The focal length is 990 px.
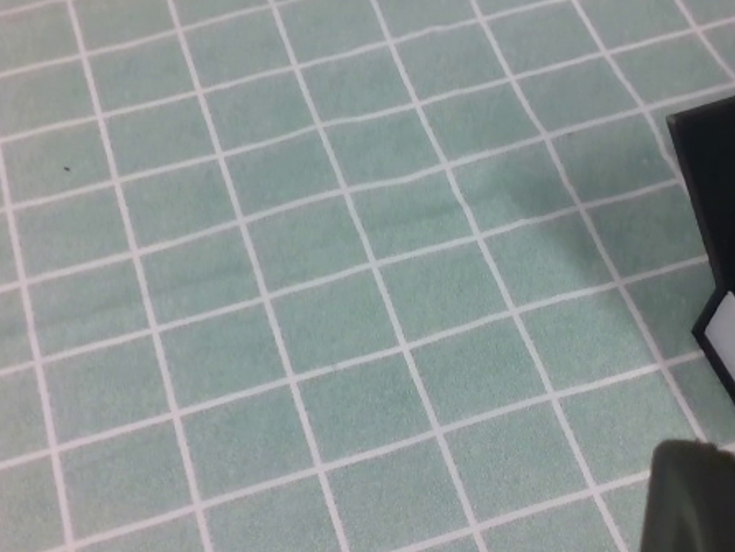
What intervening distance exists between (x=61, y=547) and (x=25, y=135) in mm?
201

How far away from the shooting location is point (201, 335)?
40.7 cm

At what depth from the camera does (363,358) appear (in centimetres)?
39.9

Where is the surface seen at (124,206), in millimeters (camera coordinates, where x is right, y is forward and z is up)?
(-108, 443, 31)

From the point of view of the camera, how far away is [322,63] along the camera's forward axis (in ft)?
1.584

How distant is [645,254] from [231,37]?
226 millimetres

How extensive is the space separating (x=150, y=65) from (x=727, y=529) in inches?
17.27

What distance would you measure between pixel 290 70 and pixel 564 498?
241 millimetres

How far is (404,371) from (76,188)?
17.4cm

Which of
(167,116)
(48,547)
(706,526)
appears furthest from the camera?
(167,116)

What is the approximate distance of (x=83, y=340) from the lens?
1.337ft

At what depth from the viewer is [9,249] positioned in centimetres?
43.3

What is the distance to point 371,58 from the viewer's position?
0.483 metres

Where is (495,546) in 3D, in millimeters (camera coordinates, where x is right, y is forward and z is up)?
(46, 357, -97)

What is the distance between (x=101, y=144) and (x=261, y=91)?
0.258 feet

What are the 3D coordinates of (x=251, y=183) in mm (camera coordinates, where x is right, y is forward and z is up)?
(-52, 447, 41)

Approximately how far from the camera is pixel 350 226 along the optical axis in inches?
17.02

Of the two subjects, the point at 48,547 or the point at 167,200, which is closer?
the point at 48,547

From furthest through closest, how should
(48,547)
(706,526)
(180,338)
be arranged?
(180,338) → (48,547) → (706,526)

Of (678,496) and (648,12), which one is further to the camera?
(648,12)

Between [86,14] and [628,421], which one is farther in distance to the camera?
[86,14]

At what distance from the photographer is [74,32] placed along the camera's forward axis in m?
0.500

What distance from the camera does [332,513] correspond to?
0.365m
